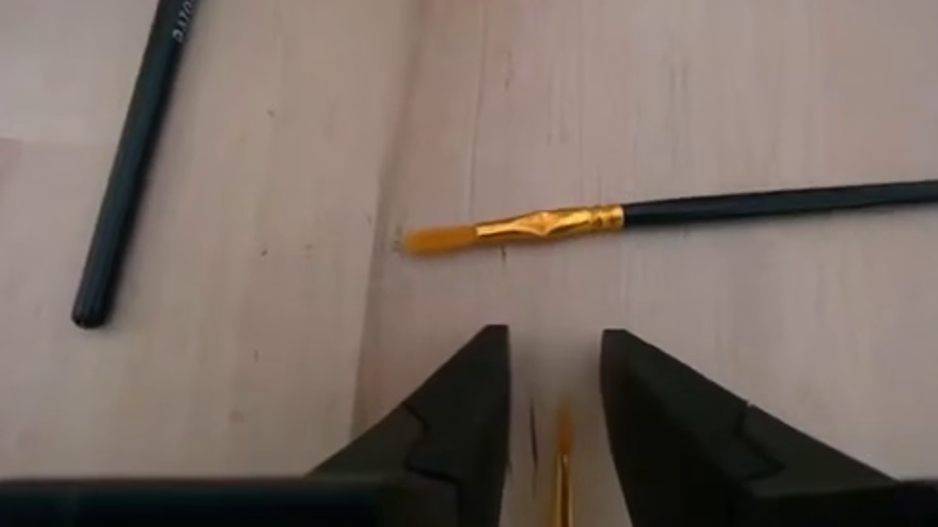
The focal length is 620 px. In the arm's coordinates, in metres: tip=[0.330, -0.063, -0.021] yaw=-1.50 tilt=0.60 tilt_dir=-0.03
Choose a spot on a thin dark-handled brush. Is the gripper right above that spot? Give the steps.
Thin dark-handled brush: pixel (562, 222)
Where the gripper would land: (559, 361)
Offset right in the picture ≈ -0.002 m
Offset up in the picture ≈ 0.020 m
Picture right, in the arm's axes = (cos(yaw), sin(yaw)) = (cos(-1.50), sin(-1.50)) = (0.071, -0.997)
Picture up, in the arm's axes = (-sin(yaw), cos(yaw)) = (0.997, 0.071)
Move = offset right · picture right + offset up · picture up = -0.002 · (0.071, -0.997) + 0.020 · (0.997, 0.071) = (0.020, 0.003) m
Target = tip + move = (0.330, -0.063) + (0.020, 0.003) = (0.350, -0.060) m
Distance to move = √(0.020² + 0.003²) = 0.02022 m
Lined up (within 0.02 m)? 0.02022 ≥ 0.02, so no
